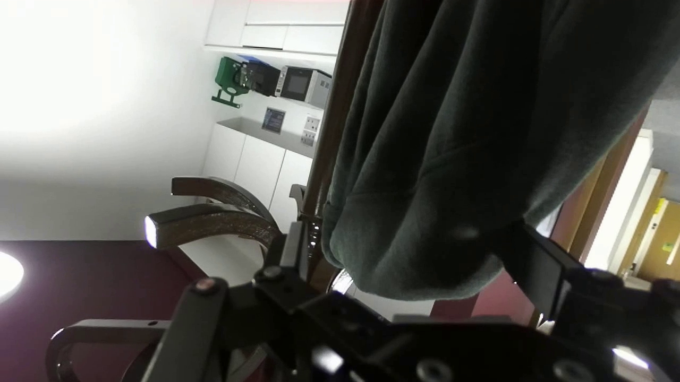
What's the camera depth reading for the curved brown hooks near <207, 223>? -> ~0.23 metres.
How far does the point at <76, 172> sit from the curved brown hooks near <207, 223>? -> ~3.43 metres.
How far is the point at <120, 283> from where the picture was taken? -> ~2.68 metres.
How far is the point at <293, 162> from me, looking through this camera? -> ~2.83 metres.
I'm wondering how far the point at <55, 235> is from the point at <64, 87>. -> ~1.23 metres.
Between the point at <198, 159> and the point at <55, 235>, which is nearer the lens? -> The point at <55, 235>.
Distance of the point at <69, 161> relative to the point at <293, 162>? -> ~1.82 metres.
